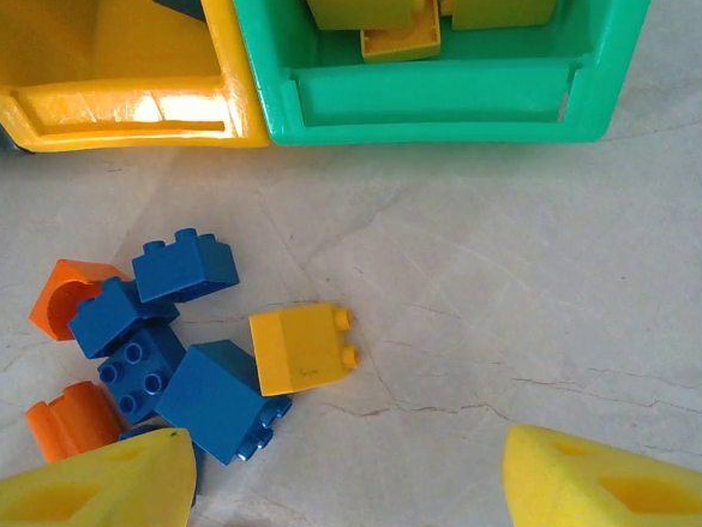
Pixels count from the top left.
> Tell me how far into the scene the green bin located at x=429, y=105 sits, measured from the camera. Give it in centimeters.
Maybe 16.5 centimeters.
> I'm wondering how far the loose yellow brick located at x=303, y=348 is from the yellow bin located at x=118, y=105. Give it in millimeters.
Straight line: 122 millimeters.
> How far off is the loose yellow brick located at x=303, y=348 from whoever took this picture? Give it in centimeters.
18.1 centimeters.
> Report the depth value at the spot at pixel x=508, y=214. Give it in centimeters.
It's 19.4 centimeters away.
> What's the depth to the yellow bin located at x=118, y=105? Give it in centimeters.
Somewhere near 18.7 centimeters.
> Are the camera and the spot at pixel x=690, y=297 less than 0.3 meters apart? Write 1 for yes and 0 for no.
1
